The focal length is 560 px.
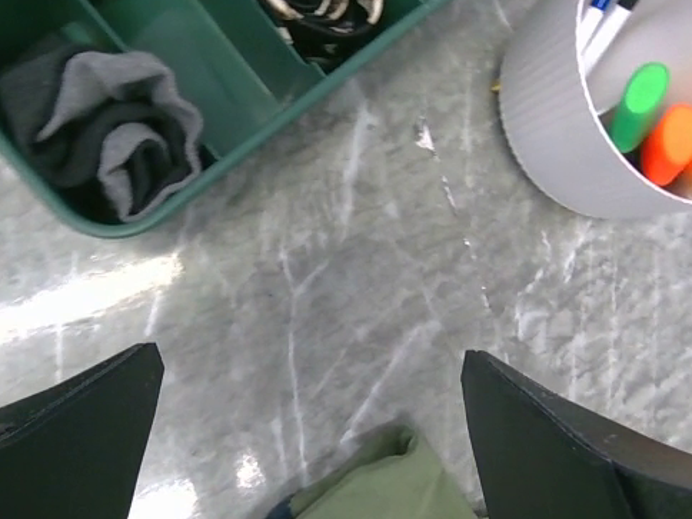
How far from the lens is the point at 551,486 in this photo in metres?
0.088

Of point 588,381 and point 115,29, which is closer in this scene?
point 115,29

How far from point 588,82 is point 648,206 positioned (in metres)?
0.077

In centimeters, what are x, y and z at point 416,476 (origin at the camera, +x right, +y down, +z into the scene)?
(4.0, 12.3, 30.9)

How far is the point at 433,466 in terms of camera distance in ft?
1.038

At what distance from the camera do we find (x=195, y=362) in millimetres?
303

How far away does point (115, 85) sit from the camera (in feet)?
0.716

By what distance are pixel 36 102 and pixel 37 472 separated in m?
0.179

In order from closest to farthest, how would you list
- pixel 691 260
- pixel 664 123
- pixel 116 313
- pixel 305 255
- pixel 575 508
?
pixel 575 508 → pixel 664 123 → pixel 116 313 → pixel 305 255 → pixel 691 260

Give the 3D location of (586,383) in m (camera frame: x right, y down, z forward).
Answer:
(0.158, 0.082, 0.365)

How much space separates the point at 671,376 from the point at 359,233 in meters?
0.241

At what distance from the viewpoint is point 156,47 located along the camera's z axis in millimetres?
303

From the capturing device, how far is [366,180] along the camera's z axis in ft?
1.093

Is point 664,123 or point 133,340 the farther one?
point 133,340

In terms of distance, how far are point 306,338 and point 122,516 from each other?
0.662 ft

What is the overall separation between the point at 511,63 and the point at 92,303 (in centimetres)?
26.4

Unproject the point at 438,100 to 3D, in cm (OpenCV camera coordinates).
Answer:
(5.6, -9.6, 34.7)

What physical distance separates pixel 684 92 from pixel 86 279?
306 millimetres

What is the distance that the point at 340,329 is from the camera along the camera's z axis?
1.065 feet

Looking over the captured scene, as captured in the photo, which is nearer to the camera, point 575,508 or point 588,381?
point 575,508

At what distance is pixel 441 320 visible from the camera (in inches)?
13.41

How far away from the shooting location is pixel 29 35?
0.888ft

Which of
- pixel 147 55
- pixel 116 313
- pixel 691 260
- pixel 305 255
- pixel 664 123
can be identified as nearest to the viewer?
pixel 147 55
